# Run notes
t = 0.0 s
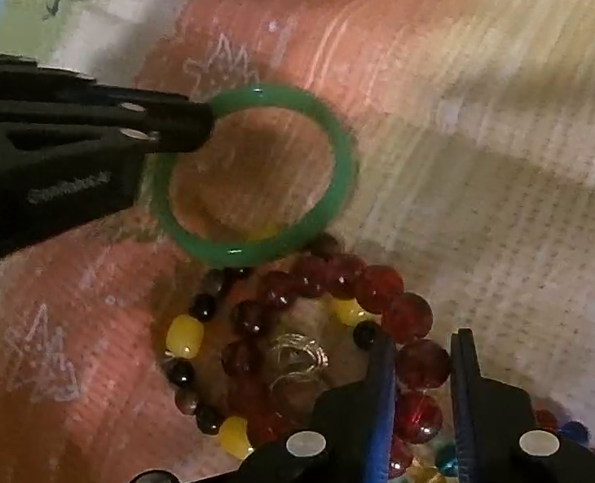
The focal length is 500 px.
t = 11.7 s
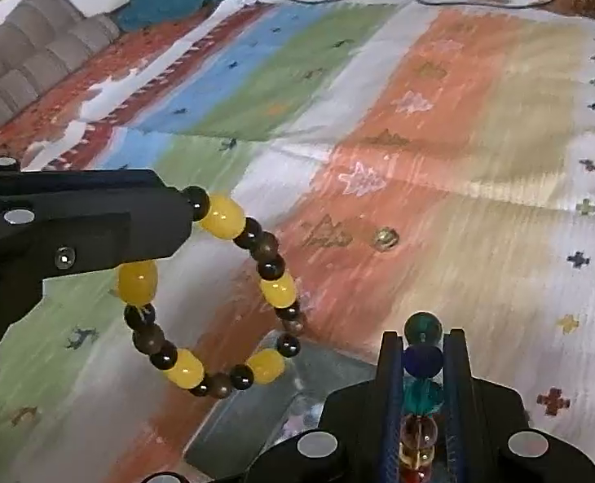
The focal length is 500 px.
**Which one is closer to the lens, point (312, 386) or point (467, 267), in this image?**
point (312, 386)

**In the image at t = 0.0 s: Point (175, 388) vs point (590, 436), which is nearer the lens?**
point (590, 436)

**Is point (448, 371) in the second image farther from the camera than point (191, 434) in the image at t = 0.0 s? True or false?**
false

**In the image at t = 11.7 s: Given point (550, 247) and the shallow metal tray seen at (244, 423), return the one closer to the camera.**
the shallow metal tray seen at (244, 423)

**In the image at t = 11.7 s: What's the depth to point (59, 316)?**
15.2 inches

